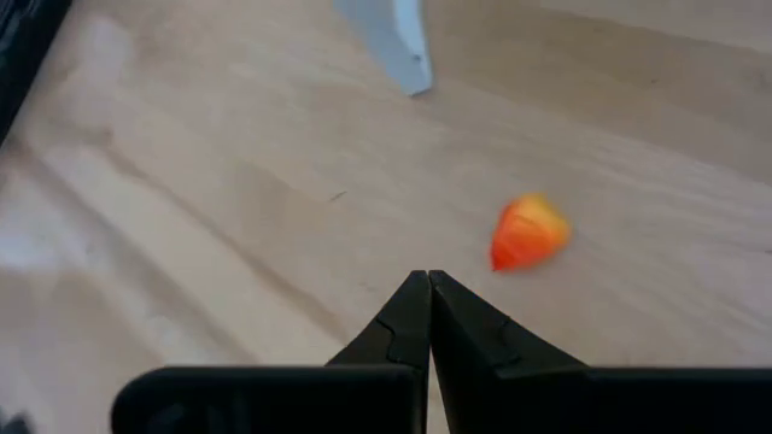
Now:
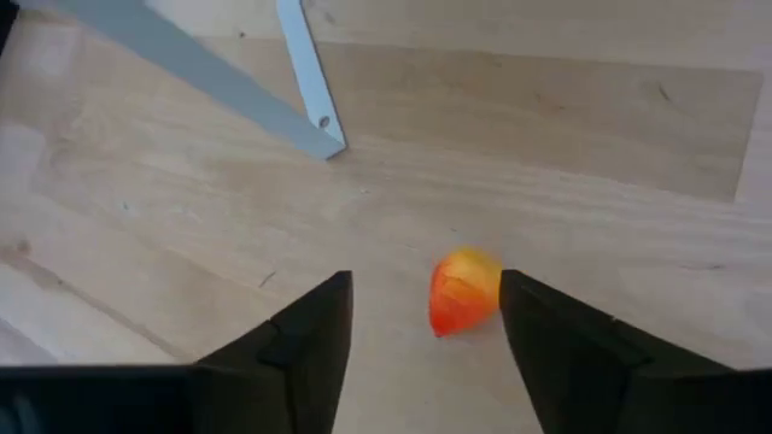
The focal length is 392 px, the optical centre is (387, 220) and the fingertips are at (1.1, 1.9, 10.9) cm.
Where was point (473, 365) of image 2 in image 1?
[522, 299]
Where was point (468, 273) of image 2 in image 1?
[537, 215]
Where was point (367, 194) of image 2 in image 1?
[446, 134]
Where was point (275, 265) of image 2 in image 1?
[346, 186]
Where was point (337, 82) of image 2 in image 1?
[432, 23]
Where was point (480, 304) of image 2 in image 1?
[542, 245]
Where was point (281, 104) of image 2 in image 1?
[390, 31]
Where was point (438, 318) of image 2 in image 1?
[499, 253]
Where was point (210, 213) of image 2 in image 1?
[291, 130]
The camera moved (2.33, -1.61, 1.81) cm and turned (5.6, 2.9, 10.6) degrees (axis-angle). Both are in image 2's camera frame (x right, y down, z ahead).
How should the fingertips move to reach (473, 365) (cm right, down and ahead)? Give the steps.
In image 1: (522, 299)
Lens distortion: small
With the camera's turn undone = (522, 299) rotated by (-5.6, -2.9, -10.6) degrees = (519, 313)
Disparity in y = 313 - 365 = -52 px
Pixels from centre = 313 - 220 = 93 px
Depth = (focal length * move down - pixels from centre * move ahead) / disparity = (392 * (-1.61) - 93 * 1.81) / (-52) = (-631.12 - 168.33) / (-52) = -799.45 / (-52) = 15.4 cm
Right of the camera = (x - centre x) * depth / focal length = (473 - 387) * 15.4 / 392 = 3.4 cm
Down from the camera = (y - centre y) * depth / focal length = (365 - 220) * 15.4 / 392 = 5.7 cm
Offset = (right, down, depth) - fingertips = (3.4, 5.7, 15.4) - (1.1, 1.9, 10.9) = (2.3, 3.8, 4.5) cm
Between the fingers? no
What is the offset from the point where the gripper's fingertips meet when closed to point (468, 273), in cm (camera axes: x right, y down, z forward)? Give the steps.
In image 1: (537, 215)
Lens distortion: small
With the camera's turn undone = (537, 215) rotated by (-5.6, -2.9, -10.6) degrees = (515, 228)
Disparity in x = 515 - 468 = 47 px
Pixels from centre = 515 - 387 = 128 px
Depth = (focal length * move right - pixels from centre * move ahead) / disparity = (392 * 2.33 - 128 * 1.81) / 47 = (913.36 - 231.68) / 47 = 681.68 / 47 = 14.5 cm
Right of the camera = (x - centre x) * depth / focal length = (468 - 387) * 14.5 / 392 = 3.0 cm
Down from the camera = (y - centre y) * depth / focal length = (273 - 220) * 14.5 / 392 = 2.0 cm
Offset = (right, down, depth) - fingertips = (3.0, 2.0, 14.5) - (1.1, 1.9, 10.9) = (1.9, 0.1, 3.6) cm
Between the fingers? no
